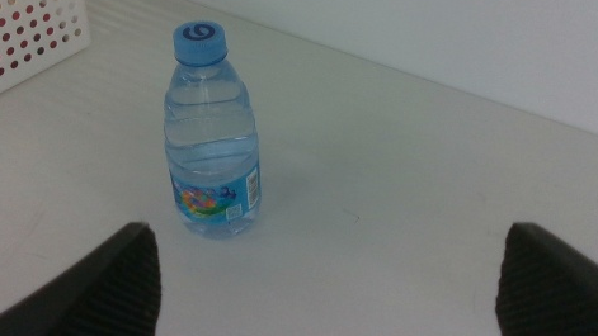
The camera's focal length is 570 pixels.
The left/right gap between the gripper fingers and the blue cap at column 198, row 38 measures 3in to the left.
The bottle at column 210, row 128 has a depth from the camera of 14in.
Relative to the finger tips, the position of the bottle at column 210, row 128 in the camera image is higher.
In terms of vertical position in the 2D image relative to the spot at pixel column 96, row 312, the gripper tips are further up.
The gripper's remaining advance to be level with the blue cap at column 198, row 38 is 9in.
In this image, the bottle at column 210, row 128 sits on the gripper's left.
